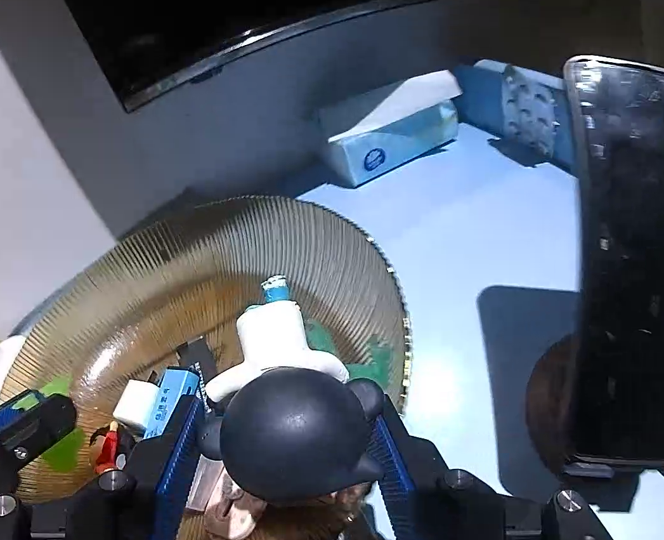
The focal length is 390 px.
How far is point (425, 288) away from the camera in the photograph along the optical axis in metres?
0.26

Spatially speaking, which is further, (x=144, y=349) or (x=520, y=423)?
(x=144, y=349)

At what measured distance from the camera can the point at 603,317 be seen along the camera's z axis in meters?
0.11

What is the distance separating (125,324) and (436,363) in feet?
0.75

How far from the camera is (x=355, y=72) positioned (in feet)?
1.29

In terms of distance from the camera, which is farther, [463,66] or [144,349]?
[463,66]

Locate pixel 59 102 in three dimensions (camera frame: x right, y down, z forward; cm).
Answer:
(-24.2, -16.3, 27.2)

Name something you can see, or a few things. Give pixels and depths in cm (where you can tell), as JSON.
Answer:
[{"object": "black-headed white figurine", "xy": [295, 426], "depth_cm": 9.0}, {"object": "blue box", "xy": [169, 403]}, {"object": "stand", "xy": [650, 267]}]

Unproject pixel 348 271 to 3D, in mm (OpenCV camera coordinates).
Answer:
(9, 1, 220)

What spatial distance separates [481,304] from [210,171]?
0.958ft

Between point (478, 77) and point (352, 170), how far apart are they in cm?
17.5

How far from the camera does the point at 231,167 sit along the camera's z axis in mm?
394

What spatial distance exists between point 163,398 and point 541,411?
0.21 m

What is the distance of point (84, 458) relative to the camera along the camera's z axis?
201mm

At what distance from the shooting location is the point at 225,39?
23.1 cm

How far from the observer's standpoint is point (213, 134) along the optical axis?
365 millimetres

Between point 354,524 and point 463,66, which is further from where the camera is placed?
point 463,66

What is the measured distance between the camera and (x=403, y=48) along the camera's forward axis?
1.304ft
